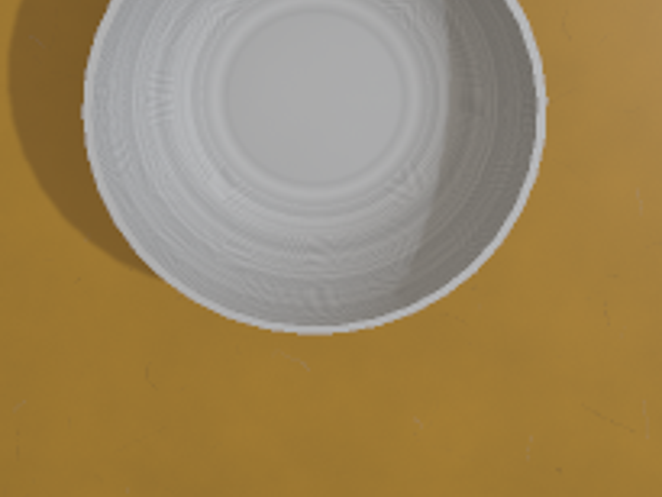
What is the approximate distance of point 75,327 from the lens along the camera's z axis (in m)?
0.401

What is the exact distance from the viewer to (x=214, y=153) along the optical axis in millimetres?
370

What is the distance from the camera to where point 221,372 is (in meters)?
0.409

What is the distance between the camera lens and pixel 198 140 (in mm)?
367

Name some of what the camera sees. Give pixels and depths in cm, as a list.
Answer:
- bowl (314, 108): 36.5 cm

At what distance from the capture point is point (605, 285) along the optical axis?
15.60 inches
